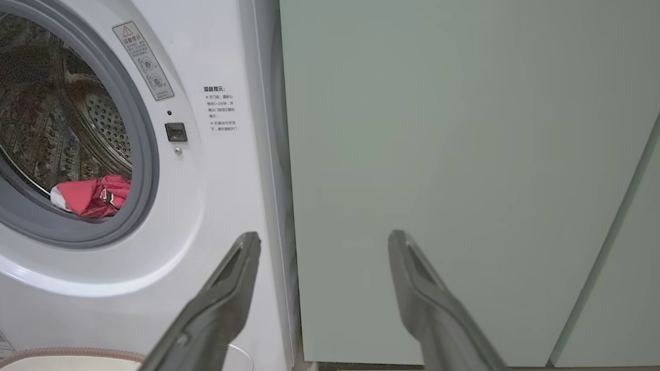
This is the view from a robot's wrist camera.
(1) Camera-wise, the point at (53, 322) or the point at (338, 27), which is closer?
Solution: the point at (338, 27)
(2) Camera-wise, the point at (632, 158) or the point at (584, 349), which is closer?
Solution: the point at (632, 158)
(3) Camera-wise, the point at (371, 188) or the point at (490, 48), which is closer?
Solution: the point at (490, 48)
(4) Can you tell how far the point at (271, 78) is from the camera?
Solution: Depth: 36.8 centimetres.
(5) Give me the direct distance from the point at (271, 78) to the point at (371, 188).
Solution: roughly 17.4 centimetres
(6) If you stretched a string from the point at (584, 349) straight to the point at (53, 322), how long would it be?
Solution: Around 92.2 centimetres, point to point.
